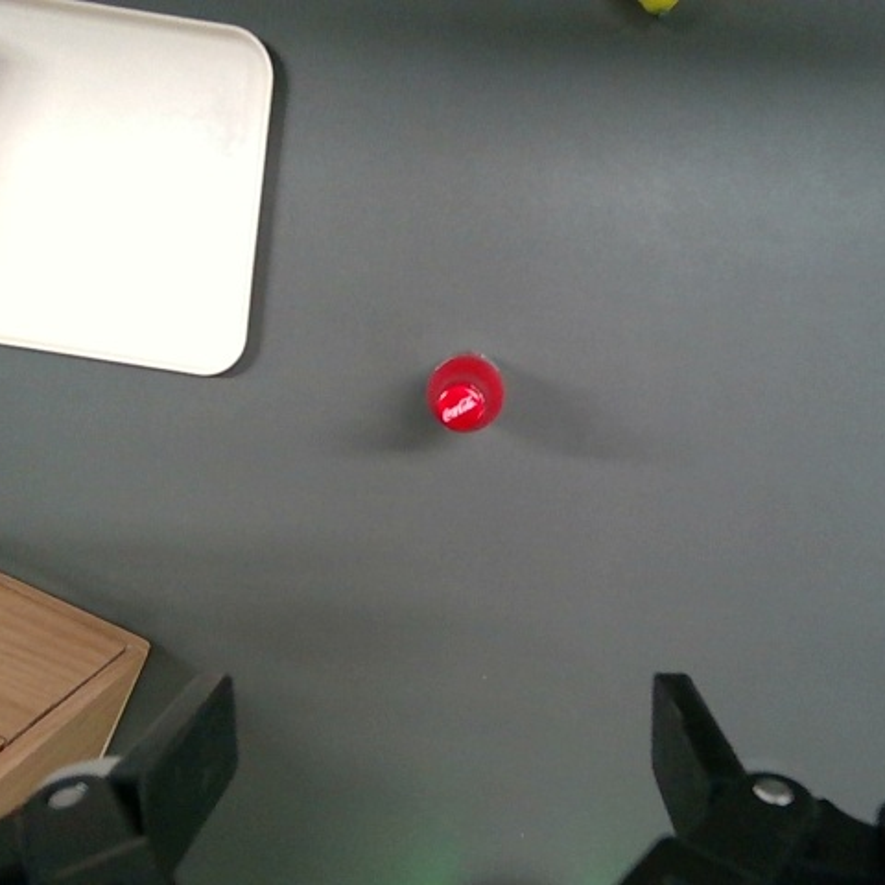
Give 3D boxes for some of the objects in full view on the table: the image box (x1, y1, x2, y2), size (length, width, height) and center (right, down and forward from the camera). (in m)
1. red bottle: [426, 352, 505, 433], [0.048, 0.047, 0.135], [0.019, -0.039, 0.510] m

